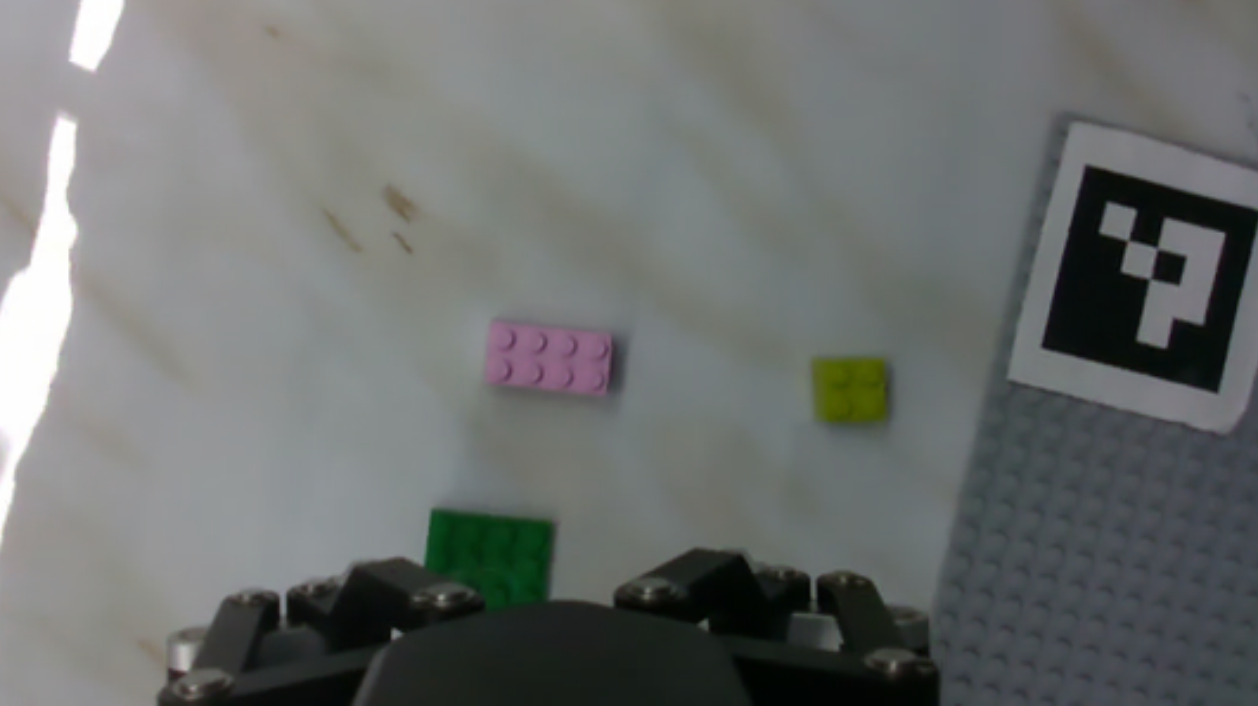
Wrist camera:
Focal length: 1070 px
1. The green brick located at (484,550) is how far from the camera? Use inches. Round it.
It's 11 in away.
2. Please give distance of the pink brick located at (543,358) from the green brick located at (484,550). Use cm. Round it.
I'd say 5 cm.
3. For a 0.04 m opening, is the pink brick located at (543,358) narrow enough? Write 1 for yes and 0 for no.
1
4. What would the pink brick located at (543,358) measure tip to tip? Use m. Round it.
close to 0.03 m
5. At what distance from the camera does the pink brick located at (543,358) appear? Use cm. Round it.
About 28 cm from the camera.
